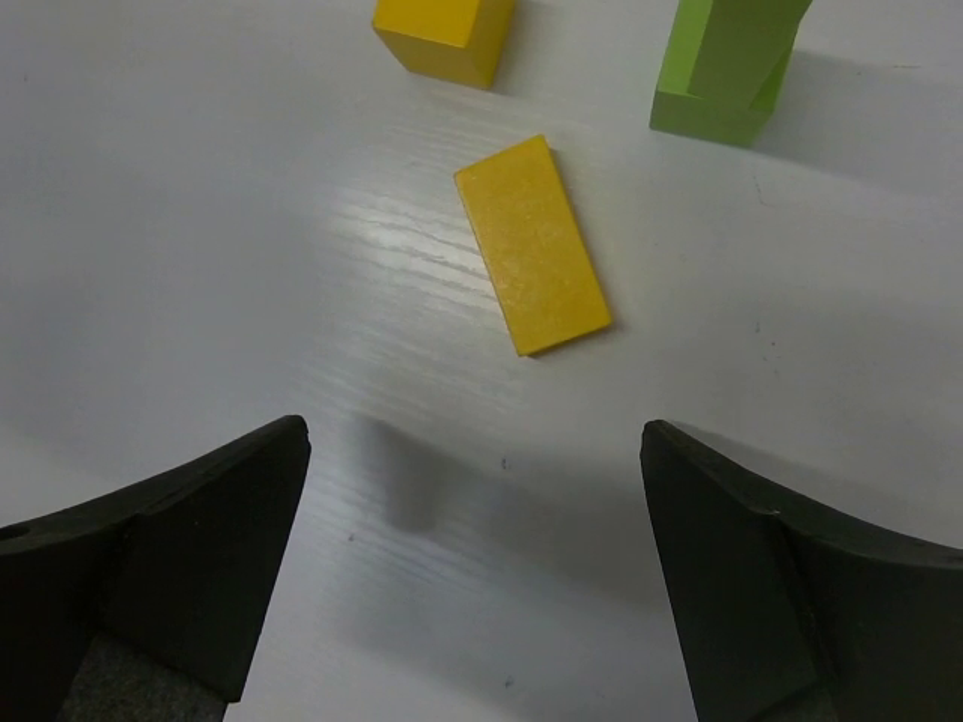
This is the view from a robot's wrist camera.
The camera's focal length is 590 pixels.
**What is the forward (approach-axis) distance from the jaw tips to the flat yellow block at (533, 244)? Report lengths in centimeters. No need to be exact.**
3 cm

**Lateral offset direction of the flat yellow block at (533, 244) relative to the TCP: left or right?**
right

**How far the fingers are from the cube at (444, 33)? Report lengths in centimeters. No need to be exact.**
9 cm

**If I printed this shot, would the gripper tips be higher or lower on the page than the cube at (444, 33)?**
lower

